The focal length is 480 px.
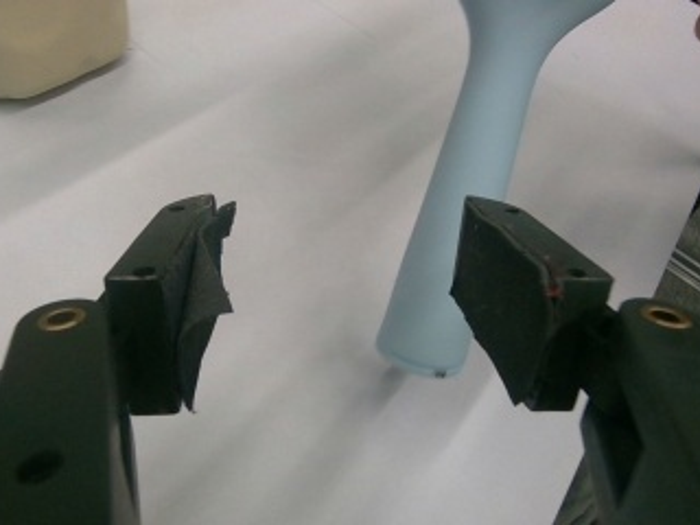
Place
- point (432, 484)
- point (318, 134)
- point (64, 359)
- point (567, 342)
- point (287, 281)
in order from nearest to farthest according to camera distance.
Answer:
point (64, 359)
point (567, 342)
point (432, 484)
point (287, 281)
point (318, 134)

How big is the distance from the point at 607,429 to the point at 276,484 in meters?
0.115

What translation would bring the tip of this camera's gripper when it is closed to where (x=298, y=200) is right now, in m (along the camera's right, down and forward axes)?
(-0.021, -0.025, 0.115)

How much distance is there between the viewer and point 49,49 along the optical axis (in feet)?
0.645

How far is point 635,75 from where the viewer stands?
0.357m

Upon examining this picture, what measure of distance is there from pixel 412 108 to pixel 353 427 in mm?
186

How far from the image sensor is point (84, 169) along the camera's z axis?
203mm

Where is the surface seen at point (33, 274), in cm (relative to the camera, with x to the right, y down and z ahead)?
(-12.2, 0.5, 17.4)

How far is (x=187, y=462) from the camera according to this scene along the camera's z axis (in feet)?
0.506

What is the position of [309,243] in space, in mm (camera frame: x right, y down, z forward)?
(-19, -8, 212)

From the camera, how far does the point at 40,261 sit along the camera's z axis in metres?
0.177

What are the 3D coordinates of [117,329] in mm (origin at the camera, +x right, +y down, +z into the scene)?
(-39, 11, 76)

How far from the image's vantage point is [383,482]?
6.59 inches

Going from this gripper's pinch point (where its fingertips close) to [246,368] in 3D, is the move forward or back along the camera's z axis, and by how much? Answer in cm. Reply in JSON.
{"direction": "forward", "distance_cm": 6.8}

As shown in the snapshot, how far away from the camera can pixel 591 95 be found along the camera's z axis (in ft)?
1.083

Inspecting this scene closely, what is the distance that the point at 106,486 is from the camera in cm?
4.5

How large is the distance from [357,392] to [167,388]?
0.363 ft

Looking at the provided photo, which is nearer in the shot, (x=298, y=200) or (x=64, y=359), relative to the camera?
(x=64, y=359)

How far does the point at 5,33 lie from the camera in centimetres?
17.9

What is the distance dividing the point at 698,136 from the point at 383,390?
298 millimetres

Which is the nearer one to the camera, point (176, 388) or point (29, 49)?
point (176, 388)

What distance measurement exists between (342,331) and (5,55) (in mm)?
180

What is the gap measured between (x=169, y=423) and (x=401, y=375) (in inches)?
3.49

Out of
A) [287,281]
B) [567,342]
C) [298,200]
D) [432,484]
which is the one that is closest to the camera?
[567,342]

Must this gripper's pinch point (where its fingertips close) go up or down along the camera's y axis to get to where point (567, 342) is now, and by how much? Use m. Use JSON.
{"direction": "down", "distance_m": 0.018}

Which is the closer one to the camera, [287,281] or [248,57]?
[287,281]

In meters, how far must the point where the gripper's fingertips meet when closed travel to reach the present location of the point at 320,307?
0.093
